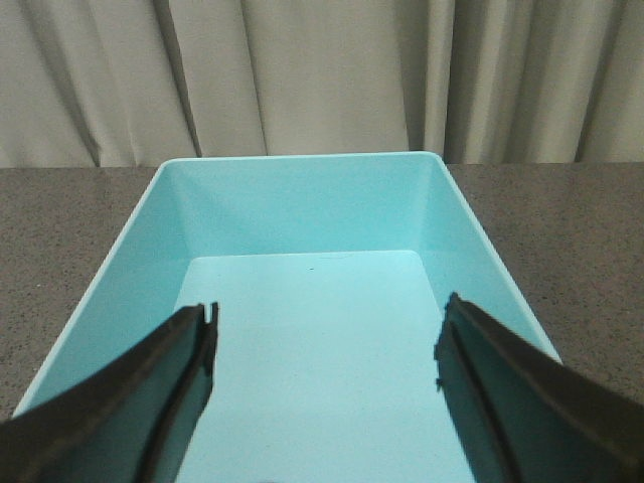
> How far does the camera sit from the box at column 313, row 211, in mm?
451
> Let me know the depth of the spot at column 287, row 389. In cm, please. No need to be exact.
34
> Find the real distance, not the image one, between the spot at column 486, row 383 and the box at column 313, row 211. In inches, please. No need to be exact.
14
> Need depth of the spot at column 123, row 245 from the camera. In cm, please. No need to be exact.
32
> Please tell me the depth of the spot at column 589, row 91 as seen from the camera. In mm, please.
614
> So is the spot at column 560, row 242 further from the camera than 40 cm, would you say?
Yes.
